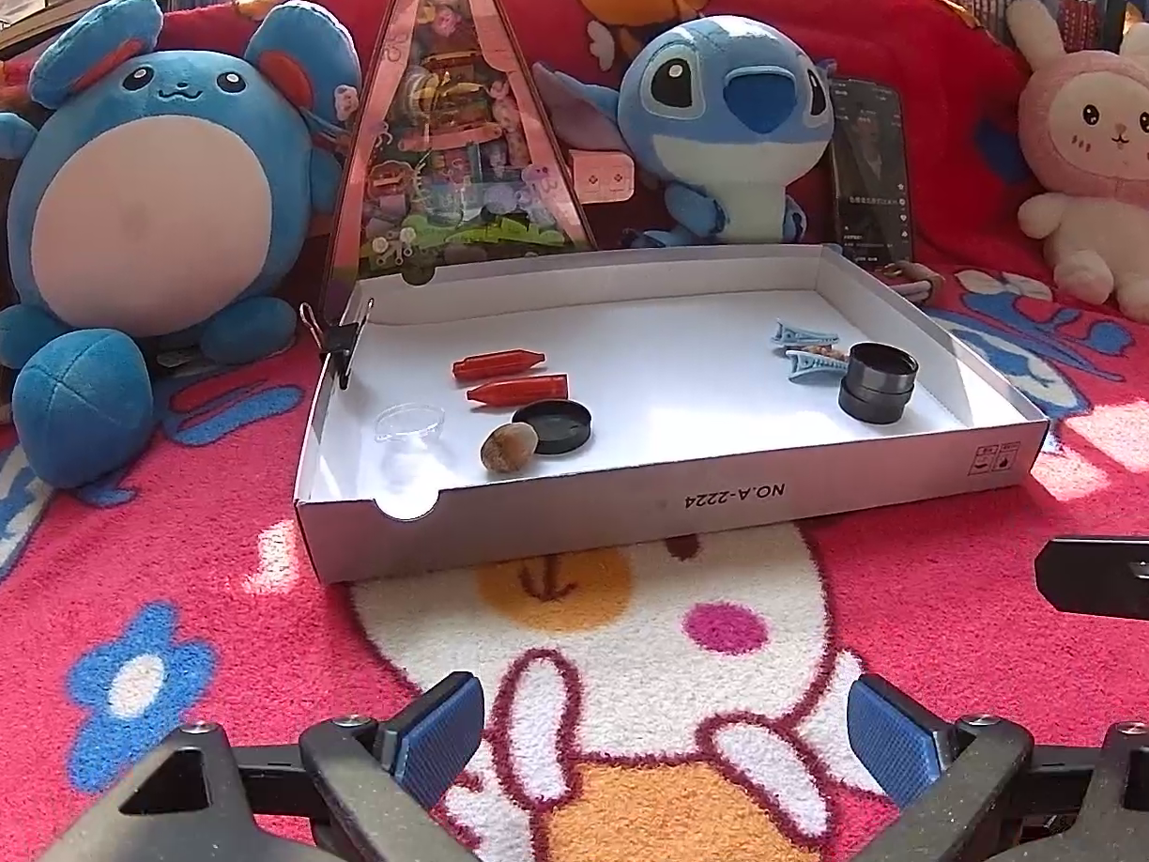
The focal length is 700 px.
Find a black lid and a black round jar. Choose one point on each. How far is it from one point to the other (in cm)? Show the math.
Black lid: pixel (551, 414), depth ≈ 30.3 cm
Black round jar: pixel (878, 384), depth ≈ 31.2 cm
Offset across the image ≈ 14.9 cm
Depth offset = 31.2 - 30.3 = 0.9 cm
Straight-line distance = √(offset across the image² + depth offset²) = √(14.9² + 0.9²) = 14.9 cm
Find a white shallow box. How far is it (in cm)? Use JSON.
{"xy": [674, 493], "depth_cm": 23.6}
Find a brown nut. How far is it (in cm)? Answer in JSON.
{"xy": [510, 445], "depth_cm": 26.5}
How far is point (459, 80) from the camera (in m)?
0.343
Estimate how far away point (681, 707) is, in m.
0.196
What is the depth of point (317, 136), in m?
0.345
